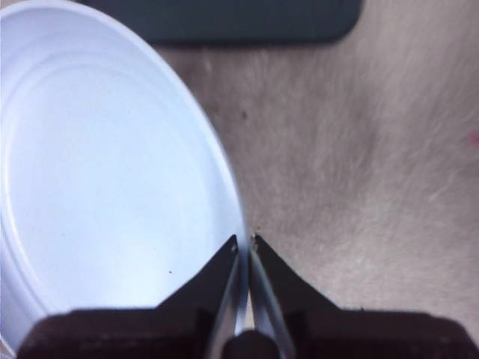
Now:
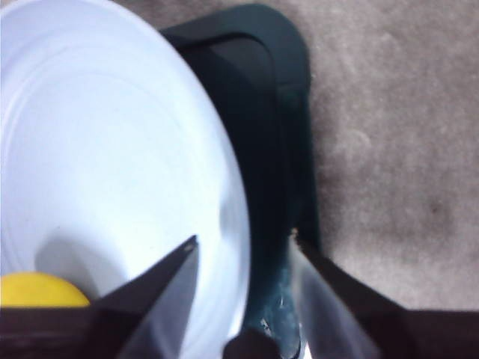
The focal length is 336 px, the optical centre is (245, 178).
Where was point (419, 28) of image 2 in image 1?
out of view
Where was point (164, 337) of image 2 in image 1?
on the gripper
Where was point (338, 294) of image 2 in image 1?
on the gripper
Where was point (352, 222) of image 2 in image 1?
out of view
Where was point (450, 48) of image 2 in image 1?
out of view
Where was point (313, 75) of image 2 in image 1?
out of view
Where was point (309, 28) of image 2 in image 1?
out of view
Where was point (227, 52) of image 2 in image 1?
out of view
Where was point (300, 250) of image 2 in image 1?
on the gripper
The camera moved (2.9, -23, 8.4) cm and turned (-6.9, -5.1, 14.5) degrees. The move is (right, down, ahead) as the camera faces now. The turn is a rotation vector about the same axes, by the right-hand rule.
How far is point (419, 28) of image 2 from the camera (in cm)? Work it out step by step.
Same point in image 1: out of view, so can't triangulate
Depth ≈ 12.1 cm
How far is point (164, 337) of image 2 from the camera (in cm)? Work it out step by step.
Same point in image 1: it moves with the camera, so can't triangulate
Depth ≈ 9.1 cm
